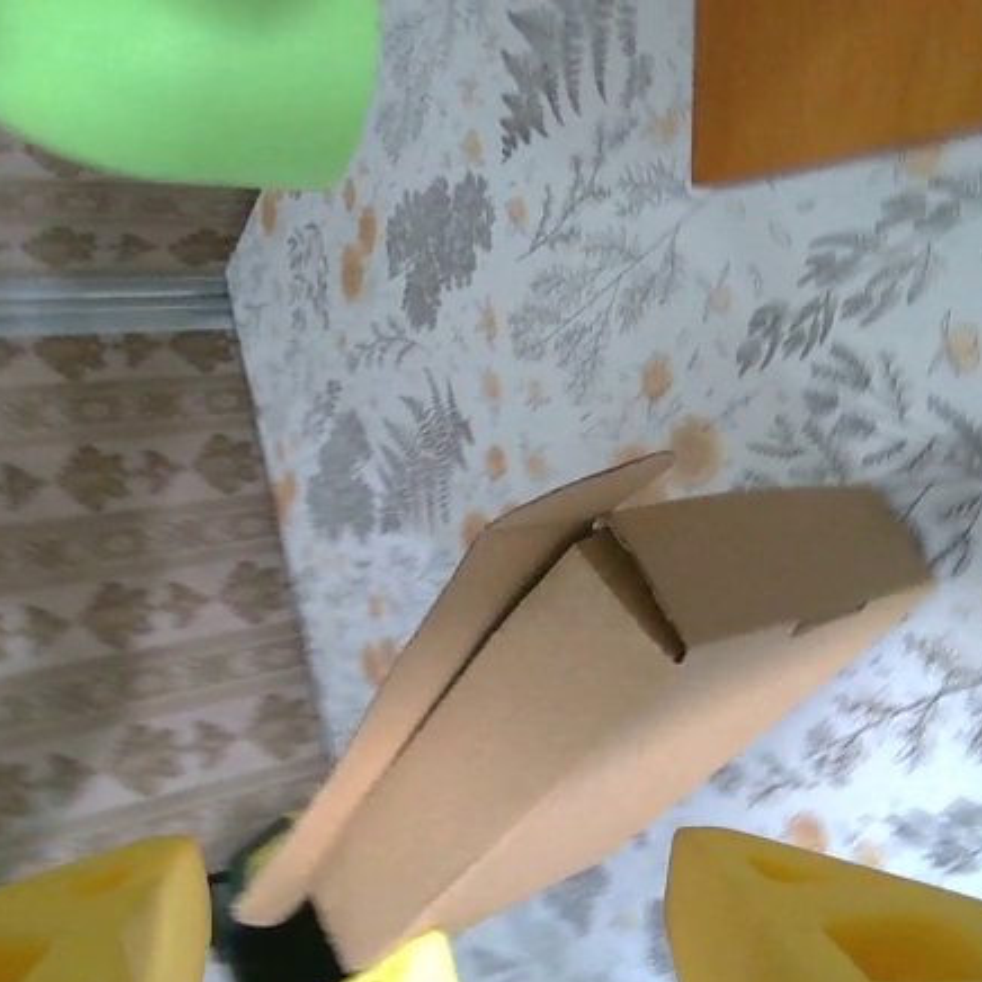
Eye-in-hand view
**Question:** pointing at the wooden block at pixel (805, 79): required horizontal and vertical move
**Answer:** right 12.3 cm, up 8.7 cm

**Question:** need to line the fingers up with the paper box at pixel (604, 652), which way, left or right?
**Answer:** right

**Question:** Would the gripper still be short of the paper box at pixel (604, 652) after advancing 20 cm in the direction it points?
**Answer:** no

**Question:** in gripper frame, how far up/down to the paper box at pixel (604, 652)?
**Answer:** down 4.0 cm

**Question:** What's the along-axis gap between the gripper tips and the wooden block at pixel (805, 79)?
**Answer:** ~24.8 cm

